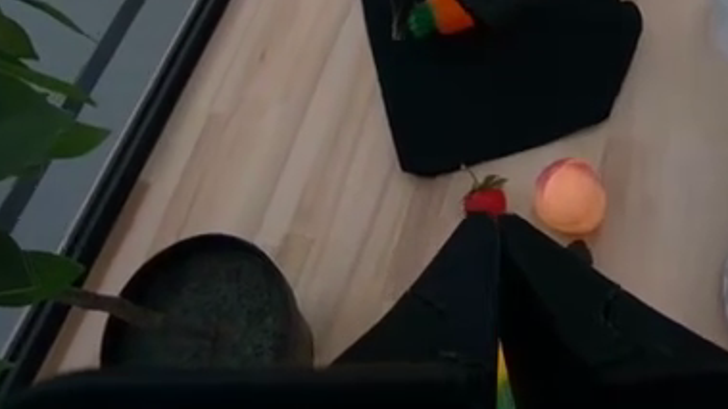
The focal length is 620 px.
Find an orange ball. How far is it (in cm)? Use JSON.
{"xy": [571, 192], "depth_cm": 42.5}
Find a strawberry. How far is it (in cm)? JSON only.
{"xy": [481, 194], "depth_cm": 45.3}
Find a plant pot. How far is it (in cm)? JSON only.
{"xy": [212, 281], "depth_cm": 39.6}
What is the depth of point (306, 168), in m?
0.522
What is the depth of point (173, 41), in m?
0.594
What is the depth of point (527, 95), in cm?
51.3
